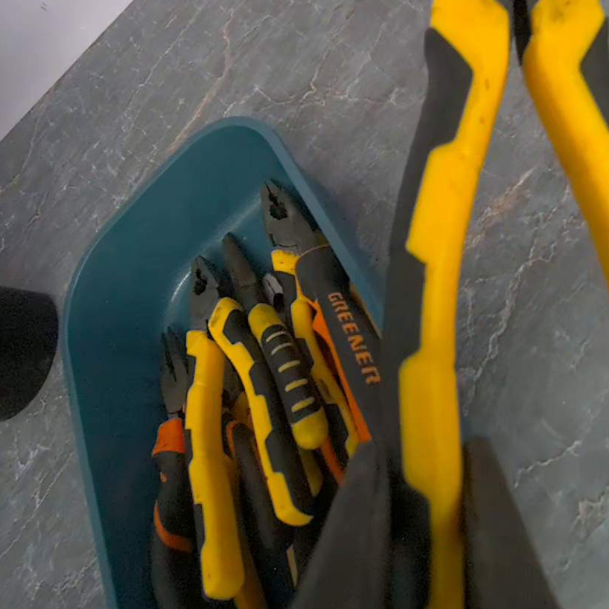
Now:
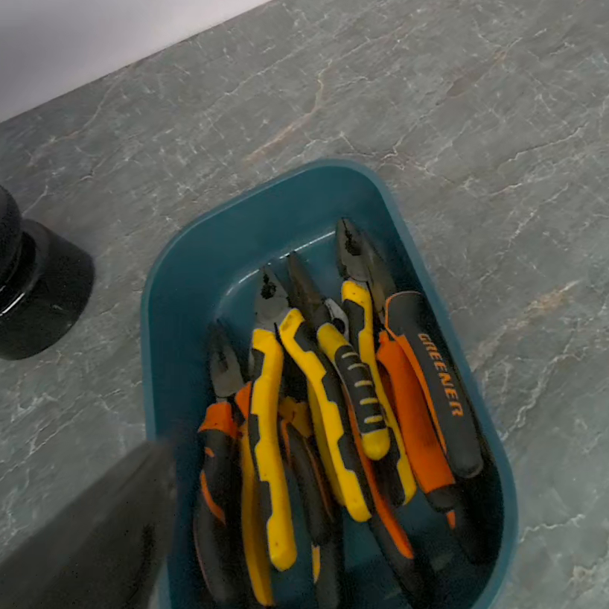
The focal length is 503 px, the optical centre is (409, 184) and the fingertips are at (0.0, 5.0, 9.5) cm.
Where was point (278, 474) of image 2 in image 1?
[215, 491]
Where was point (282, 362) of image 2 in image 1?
[219, 360]
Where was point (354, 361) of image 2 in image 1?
[281, 341]
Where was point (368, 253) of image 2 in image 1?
[291, 213]
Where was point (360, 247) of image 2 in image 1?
[285, 208]
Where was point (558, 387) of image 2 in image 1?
[529, 300]
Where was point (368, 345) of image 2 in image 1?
[303, 315]
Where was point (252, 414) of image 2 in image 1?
[188, 428]
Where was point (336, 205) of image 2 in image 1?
[259, 168]
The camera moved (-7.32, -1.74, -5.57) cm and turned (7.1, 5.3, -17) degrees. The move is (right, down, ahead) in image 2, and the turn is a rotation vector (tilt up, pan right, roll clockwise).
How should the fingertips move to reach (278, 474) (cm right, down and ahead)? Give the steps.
In image 1: (215, 491)
Lens distortion: small
Corrected for the turn = (215, 491) rotated by (-7.1, -5.3, 17) degrees = (36, 512)
Parallax in x = 36 - 278 = -242 px
Pixels from centre = 36 - 409 = -373 px
Depth = (focal length * move right - pixels from centre * move ahead) / parallax = (503 * (-7.32) - (-373) * (-5.57)) / (-242) = (-3681.96 - 2077.61) / (-242) = -5759.57 / (-242) = 23.8 cm
Right of the camera ~ -6.2 cm
Down from the camera ~ 12.9 cm
From the fingertips = (right, down, depth) - fingertips = (-6.2, 12.9, 23.8) - (0.0, 5.0, 9.5) = (-6.2, 7.9, 14.3) cm
Would closing now pinch that exact spot? no
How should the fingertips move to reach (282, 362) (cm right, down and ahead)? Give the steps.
In image 1: (219, 360)
Lens distortion: small
Corrected for the turn = (219, 360) rotated by (-7.1, -5.3, 17) degrees = (96, 365)
Parallax in x = 96 - 282 = -186 px
Pixels from centre = 96 - 409 = -313 px
Depth = (focal length * move right - pixels from centre * move ahead) / parallax = (503 * (-7.32) - (-313) * (-5.57)) / (-186) = (-3681.96 - 1743.41) / (-186) = -5425.37 / (-186) = 29.2 cm
Right of the camera ~ -7.4 cm
Down from the camera ~ 9.7 cm
From the fingertips = (right, down, depth) - fingertips = (-7.4, 9.7, 29.2) - (0.0, 5.0, 9.5) = (-7.4, 4.7, 19.7) cm
Would closing now pinch that exact spot? no
